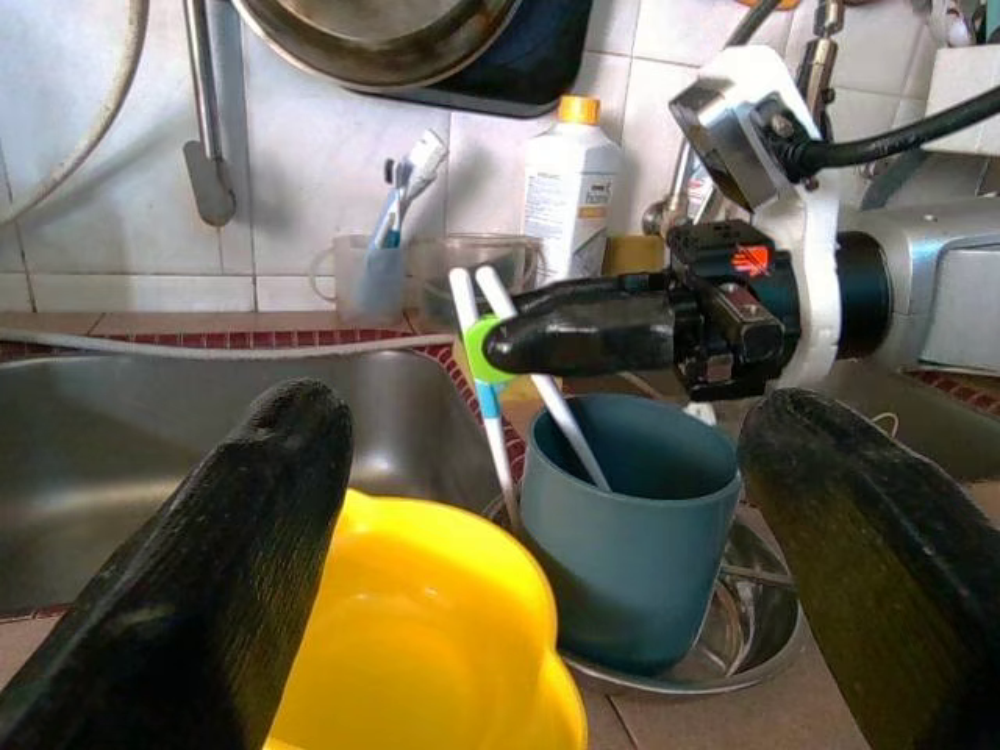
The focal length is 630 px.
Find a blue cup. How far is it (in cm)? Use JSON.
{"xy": [625, 524], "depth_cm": 21.0}
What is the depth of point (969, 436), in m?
0.590
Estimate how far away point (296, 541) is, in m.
0.077
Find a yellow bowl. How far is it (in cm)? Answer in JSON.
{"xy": [407, 641], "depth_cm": 22.7}
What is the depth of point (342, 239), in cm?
59.9
